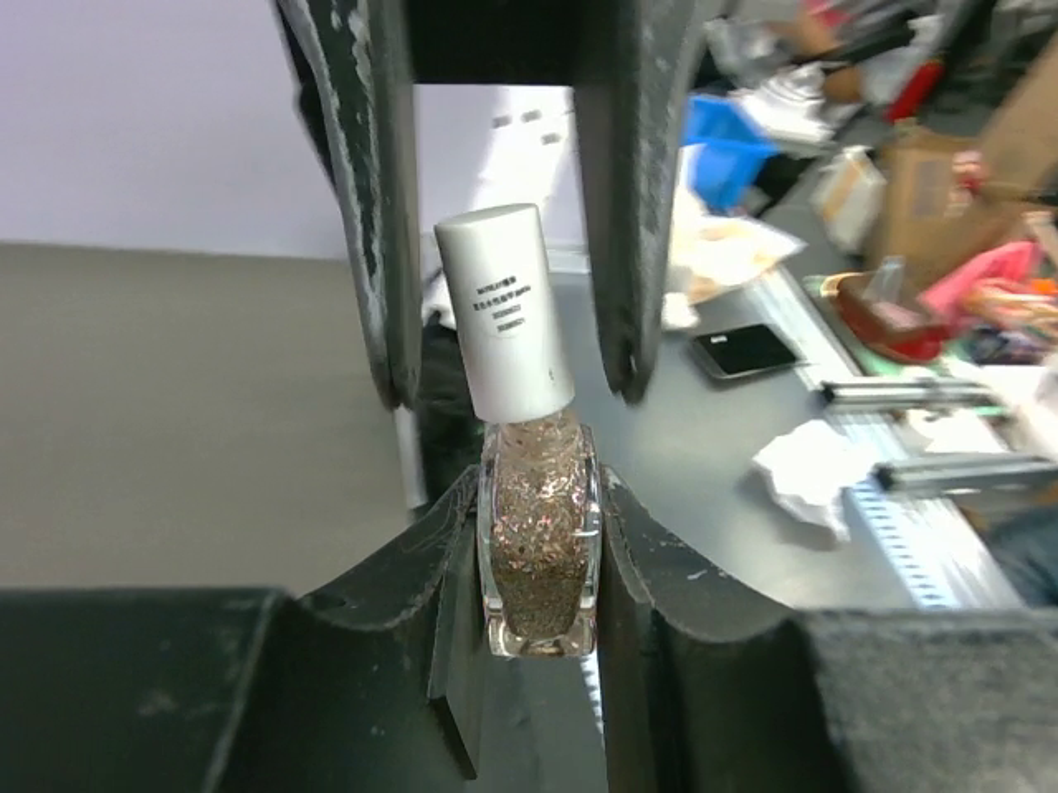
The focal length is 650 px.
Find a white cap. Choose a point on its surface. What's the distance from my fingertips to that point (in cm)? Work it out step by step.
Where the fingertips would meet: pixel (541, 480), depth ~ 14.9 cm
White cap: pixel (493, 256), depth ~ 9.5 cm
Forward = object depth - fingertip depth = 9.5 - 14.9 = -5.4 cm
Right of the fingertips ~ -0.7 cm
Down from the fingertips ~ -4.0 cm
Total distance = sqrt(forward**2 + right**2 + down**2) = sqrt((-5.4)**2 + (-0.7)**2 + (-4.0)**2) = 6.8 cm
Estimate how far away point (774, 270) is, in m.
0.974
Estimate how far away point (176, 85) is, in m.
0.594
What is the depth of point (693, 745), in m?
0.056
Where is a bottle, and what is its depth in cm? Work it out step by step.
Pixel: (538, 486)
Opposite edges: (498, 207), (556, 654)
Size in pixels = sqrt((556 - 498)**2 + (654 - 207)**2) = 451 px
True size ~ 7.6 cm
Distance from the camera = focal length * true size / size in pixels = 650 * 7.6 / 451 = 11.0 cm
